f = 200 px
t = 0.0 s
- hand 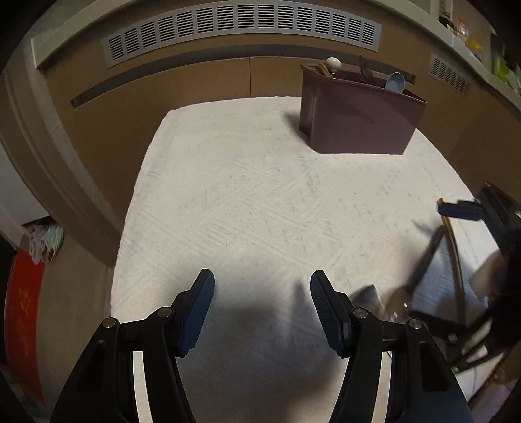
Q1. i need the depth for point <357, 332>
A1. 2.6 inches, roughly.

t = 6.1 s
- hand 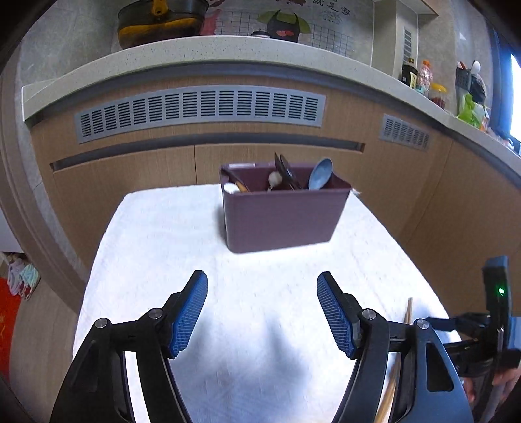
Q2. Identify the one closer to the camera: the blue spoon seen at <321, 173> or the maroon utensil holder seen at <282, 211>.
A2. The maroon utensil holder, I think.

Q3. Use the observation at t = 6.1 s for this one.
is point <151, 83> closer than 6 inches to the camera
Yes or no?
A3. no

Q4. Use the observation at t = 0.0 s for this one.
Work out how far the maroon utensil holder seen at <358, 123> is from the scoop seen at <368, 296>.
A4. Straight line: 7.9 inches.

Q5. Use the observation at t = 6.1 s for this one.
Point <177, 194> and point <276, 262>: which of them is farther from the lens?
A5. That's point <177, 194>.

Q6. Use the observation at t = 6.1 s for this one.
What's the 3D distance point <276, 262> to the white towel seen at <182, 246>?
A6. ~5.7 inches

